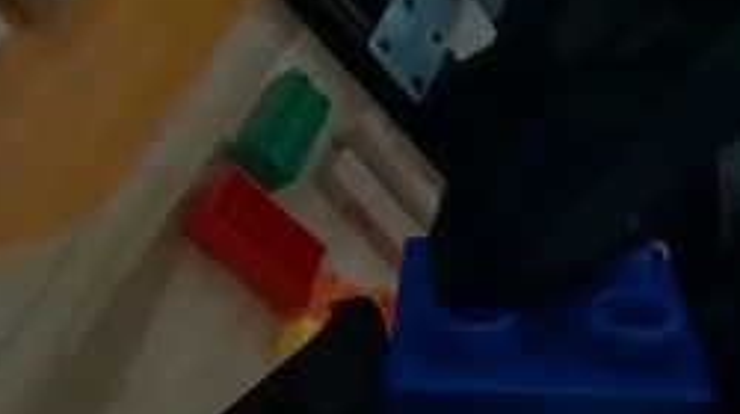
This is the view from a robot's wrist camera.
Operator: If the red block seen at <244, 226> shifted slightly right in the frame, would the horizontal distance between the red block seen at <244, 226> and the small blue plastic brick seen at <552, 400> shrink?
Robot: yes
Operator: Suppose a depth-based mist overlay is applied to the picture. Which of the red block seen at <244, 226> or the small blue plastic brick seen at <552, 400> would be hidden less by the mist?
Robot: the small blue plastic brick
Operator: Of the statements the red block seen at <244, 226> is nearer or the small blue plastic brick seen at <552, 400> is nearer, regarding closeness to the lens, which one is an error?
Robot: the red block is nearer
Operator: If a person described the red block seen at <244, 226> as being to the left of the small blue plastic brick seen at <552, 400> here, did they get it right?
Robot: yes
